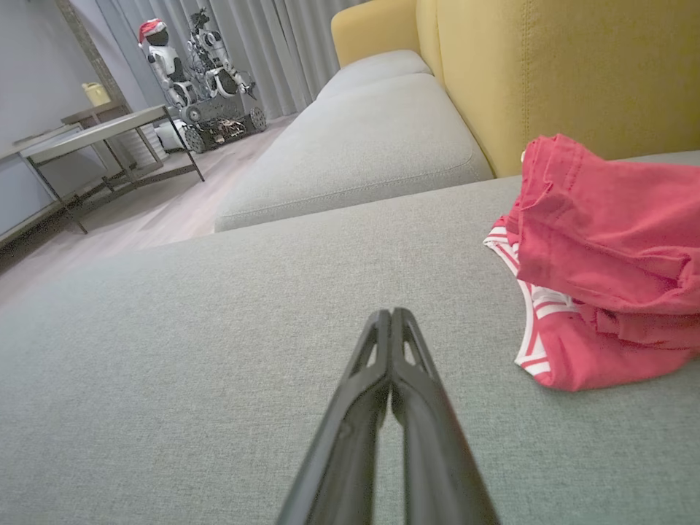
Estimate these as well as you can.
Could you work out the distance between the backrest near (576,65) and the spot at (470,487)? Tell me briefly. Estimated: 0.587 m.
Could you work out the distance between the spot at (49,231) and the spot at (615,472)? Tell me briefly. Estimated: 3.083 m.
Could you work out the distance between the spot at (457,319) and the garment near (663,254)? Tell me briefly. Estimated: 0.126 m.
Could you work out the distance between the spot at (362,60) and the spot at (166,189)? Tell me briefly. Estimated: 1.571 m.
Which of the garment near (663,254) or the backrest near (576,65) is the shorter distance from the camera? Answer in a sentence. The garment sits closer.
how much further back is the spot at (166,189) compared to the spot at (615,472)
Answer in a sentence. The spot at (166,189) sits 2.374 m further back.
Is the spot at (457,319) set back farther from the camera than the spot at (49,231)? no
Tell me: the spot at (470,487) or the spot at (362,60), which is nearer the camera? Tell me briefly. Looks like the spot at (470,487).
